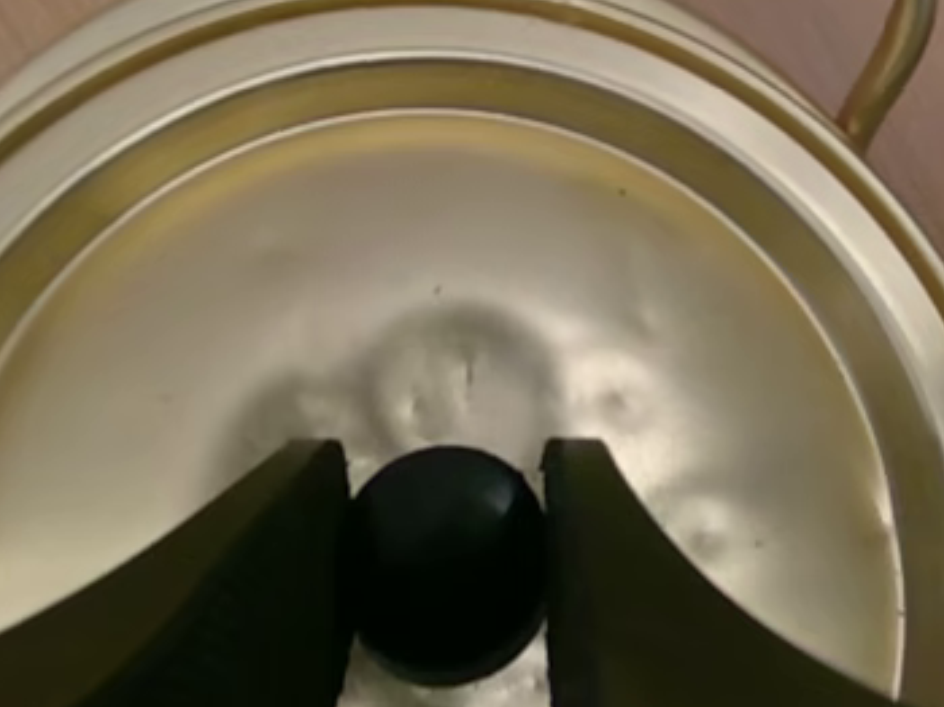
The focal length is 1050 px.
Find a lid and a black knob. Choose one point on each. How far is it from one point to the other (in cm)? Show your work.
Lid: pixel (484, 246), depth ≈ 15.7 cm
Black knob: pixel (451, 570), depth ≈ 11.9 cm
Gap across the image ≈ 3.6 cm
Depth gap = 15.7 - 11.9 = 3.8 cm
Straight-line distance = √(gap across the image² + depth gap²) = √(3.6² + 3.8²) = 5.2 cm
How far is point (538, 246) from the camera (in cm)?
15.9
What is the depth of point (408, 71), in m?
0.155
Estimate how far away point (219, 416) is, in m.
0.146
